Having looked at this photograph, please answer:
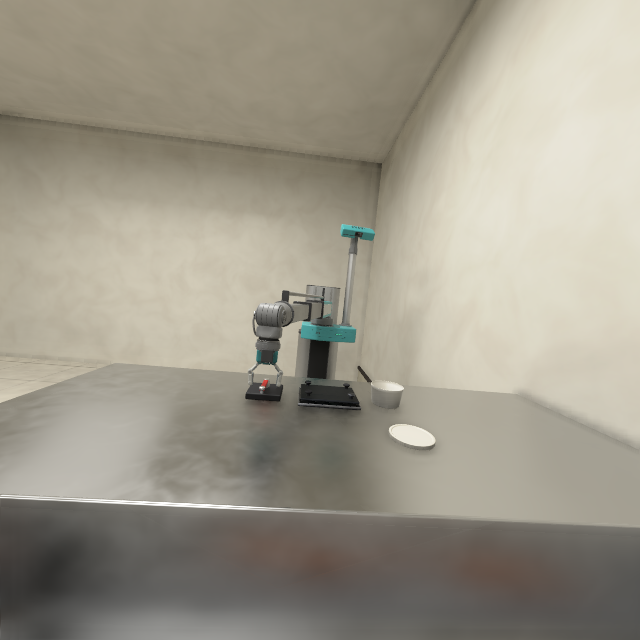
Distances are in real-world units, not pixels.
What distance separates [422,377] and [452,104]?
6.158 feet

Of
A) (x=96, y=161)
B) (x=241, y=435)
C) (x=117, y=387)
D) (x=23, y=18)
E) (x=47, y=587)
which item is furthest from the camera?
(x=96, y=161)

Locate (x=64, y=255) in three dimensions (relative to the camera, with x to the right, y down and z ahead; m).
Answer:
(-3.344, -0.844, 3.599)

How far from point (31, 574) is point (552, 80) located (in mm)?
1806

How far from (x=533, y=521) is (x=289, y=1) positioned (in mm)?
2753

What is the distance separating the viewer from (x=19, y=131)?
344.8 centimetres

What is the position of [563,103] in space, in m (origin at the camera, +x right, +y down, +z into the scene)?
(0.892, -0.793, 1.007)

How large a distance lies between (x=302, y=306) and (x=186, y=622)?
852 millimetres

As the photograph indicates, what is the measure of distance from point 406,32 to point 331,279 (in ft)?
7.961

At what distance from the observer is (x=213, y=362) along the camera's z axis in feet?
12.539

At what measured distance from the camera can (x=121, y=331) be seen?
12.200ft

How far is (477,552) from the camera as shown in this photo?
0.236 meters

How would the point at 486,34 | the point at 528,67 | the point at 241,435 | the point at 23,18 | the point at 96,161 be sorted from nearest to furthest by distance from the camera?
the point at 241,435 < the point at 528,67 < the point at 486,34 < the point at 23,18 < the point at 96,161

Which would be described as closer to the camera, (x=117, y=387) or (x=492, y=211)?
(x=117, y=387)

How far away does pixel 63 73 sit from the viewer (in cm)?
262.1

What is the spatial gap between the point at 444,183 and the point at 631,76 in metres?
1.109

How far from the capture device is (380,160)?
3.652 m

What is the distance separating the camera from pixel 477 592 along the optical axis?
239 mm

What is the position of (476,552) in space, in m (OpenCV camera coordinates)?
(0.134, 0.199, 0.236)

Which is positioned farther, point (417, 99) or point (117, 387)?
point (417, 99)

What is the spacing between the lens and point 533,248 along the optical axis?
1.083 metres

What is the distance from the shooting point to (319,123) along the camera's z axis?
300.2 cm
